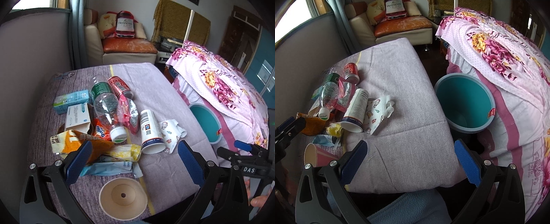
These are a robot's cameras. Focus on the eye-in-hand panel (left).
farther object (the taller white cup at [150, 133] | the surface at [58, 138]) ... the taller white cup at [150, 133]
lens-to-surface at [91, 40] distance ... 0.804 m
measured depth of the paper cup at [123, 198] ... 0.172 m
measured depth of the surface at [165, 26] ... 1.266 m
